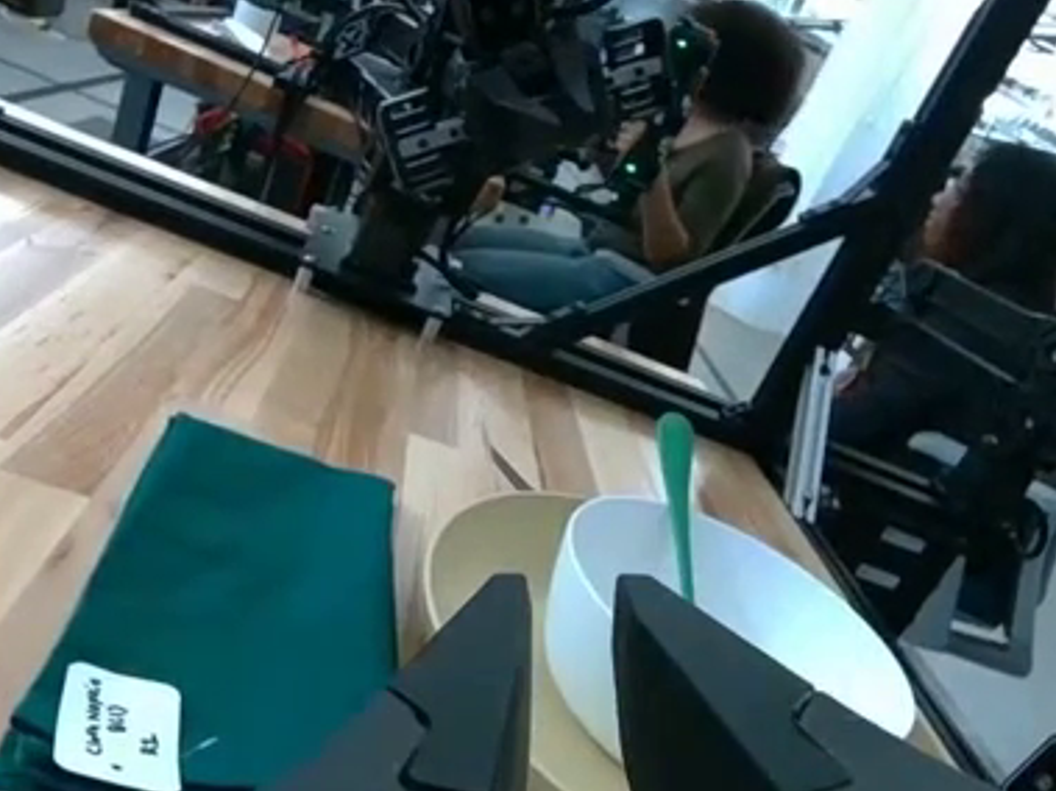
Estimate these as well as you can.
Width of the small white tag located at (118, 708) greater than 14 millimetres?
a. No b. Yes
b
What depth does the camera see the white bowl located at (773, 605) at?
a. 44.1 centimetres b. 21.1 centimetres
a
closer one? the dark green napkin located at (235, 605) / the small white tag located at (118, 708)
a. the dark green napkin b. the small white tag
b
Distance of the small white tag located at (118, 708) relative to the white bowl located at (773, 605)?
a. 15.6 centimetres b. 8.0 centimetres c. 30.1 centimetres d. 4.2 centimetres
c
